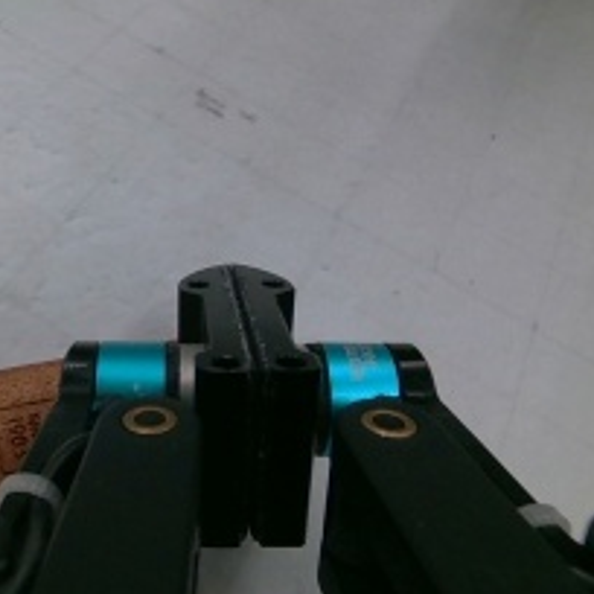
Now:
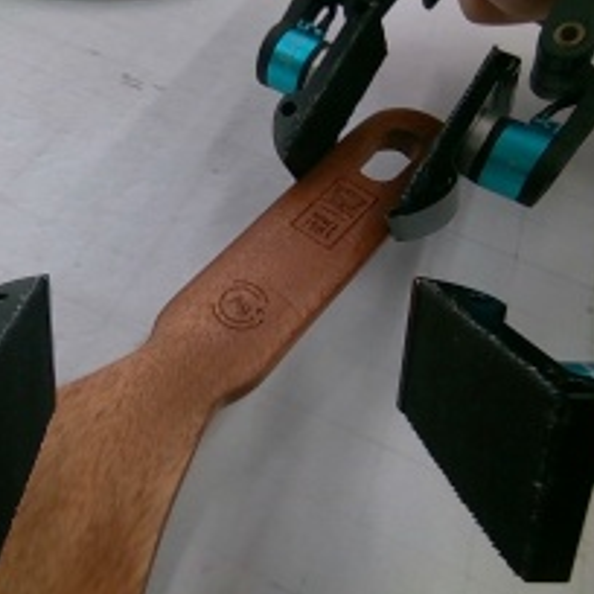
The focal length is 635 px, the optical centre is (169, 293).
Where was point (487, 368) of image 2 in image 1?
on the gripper
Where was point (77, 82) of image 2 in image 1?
[132, 98]
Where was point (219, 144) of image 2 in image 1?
[330, 219]
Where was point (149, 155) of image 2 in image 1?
[231, 231]
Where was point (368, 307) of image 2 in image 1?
hidden
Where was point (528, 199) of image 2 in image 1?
moved
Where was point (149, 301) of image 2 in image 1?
hidden
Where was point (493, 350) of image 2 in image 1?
on the gripper
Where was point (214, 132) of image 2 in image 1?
[322, 199]
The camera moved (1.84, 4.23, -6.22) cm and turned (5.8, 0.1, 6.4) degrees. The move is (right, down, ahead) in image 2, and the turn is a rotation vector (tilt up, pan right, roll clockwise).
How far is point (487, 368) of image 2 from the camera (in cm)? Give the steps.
Same point in image 1: it moves with the camera, so can't triangulate
Depth: about 7.7 cm
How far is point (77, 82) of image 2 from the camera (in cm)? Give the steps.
Same point in image 1: (132, 98)
Lens distortion: small
With the camera's turn undone = (132, 98) rotated by (-5.8, -0.1, -6.4) degrees = (114, 172)
Shift in y = 172 - 82 = 90 px
Pixels from centre = 172 - 293 = -121 px
Depth = (focal length * move down - pixels from centre * move ahead) / shift = (635 * 4.23 - (-121) * (-6.22)) / 90 = (2686.05 - 752.62) / 90 = 1933.43 / 90 = 21.5 cm
